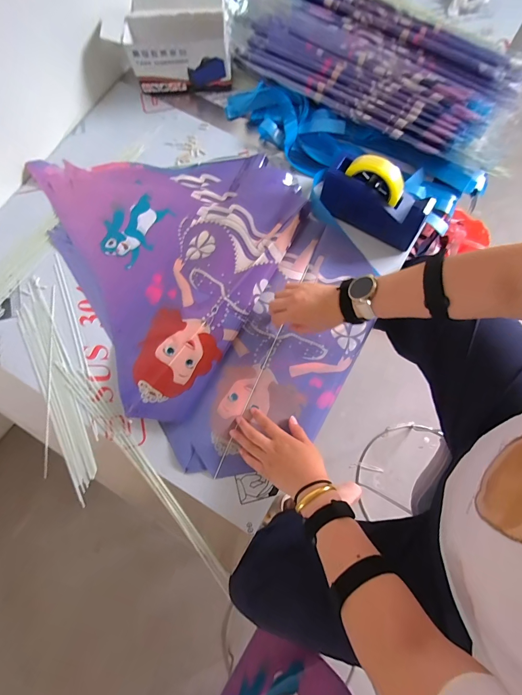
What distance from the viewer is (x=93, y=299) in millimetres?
651

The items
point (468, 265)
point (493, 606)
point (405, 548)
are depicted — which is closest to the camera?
point (493, 606)

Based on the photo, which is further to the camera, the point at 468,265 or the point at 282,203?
the point at 282,203

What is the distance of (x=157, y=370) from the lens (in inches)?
22.62

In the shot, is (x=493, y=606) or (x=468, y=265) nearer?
(x=493, y=606)

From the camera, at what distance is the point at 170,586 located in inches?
37.55

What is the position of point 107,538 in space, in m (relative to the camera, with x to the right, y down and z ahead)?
(-0.447, 0.559, 0.959)

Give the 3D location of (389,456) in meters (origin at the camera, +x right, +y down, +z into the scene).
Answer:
(0.413, 0.350, 1.015)

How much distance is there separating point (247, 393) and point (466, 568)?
0.39m

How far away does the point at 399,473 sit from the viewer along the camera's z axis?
100.1 centimetres

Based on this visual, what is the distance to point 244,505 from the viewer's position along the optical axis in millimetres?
534

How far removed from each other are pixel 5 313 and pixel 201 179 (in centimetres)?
48.7

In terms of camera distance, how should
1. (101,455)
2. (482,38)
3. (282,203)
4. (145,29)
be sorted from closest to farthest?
(101,455) < (282,203) < (145,29) < (482,38)

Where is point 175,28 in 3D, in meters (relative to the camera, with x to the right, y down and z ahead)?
(-0.183, -0.694, 0.703)

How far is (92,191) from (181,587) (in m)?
1.08

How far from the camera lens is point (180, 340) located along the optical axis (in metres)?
0.58

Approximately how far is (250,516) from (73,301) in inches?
20.80

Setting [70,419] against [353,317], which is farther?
[70,419]

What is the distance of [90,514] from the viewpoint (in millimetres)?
955

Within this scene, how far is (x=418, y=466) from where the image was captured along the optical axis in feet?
3.22

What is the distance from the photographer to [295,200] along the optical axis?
2.124 feet

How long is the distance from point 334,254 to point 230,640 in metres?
1.04

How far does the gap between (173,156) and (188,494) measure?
705mm
